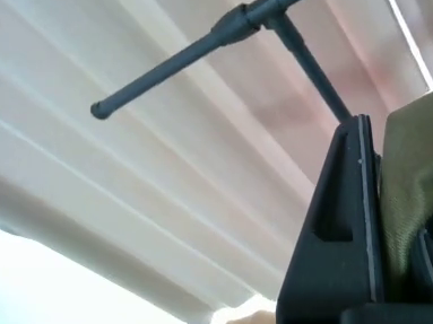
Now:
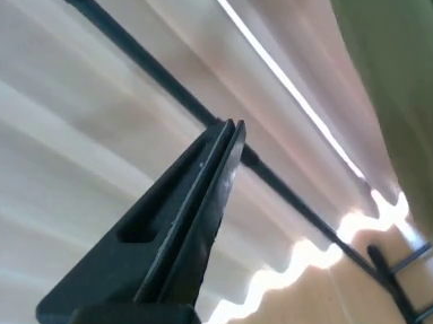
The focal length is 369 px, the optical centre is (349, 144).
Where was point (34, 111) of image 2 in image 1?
[230, 93]
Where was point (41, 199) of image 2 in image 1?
[217, 159]
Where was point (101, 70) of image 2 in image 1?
[286, 71]
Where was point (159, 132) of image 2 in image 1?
[317, 130]
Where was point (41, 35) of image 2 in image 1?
[251, 37]
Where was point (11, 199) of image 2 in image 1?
[199, 154]
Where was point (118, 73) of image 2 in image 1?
[298, 76]
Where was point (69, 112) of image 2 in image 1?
[254, 99]
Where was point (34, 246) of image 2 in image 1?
[204, 191]
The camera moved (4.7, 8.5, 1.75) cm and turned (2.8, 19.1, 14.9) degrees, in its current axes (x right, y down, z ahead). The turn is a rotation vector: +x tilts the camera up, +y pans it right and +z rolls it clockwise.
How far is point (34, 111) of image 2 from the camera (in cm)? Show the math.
Match in image 1: (230, 93)
Lens distortion: too large to triangulate
Estimated depth ~ 63.8 cm
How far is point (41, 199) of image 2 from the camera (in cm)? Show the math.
Match in image 1: (217, 159)
Lens distortion: too large to triangulate
Estimated depth ~ 73.9 cm
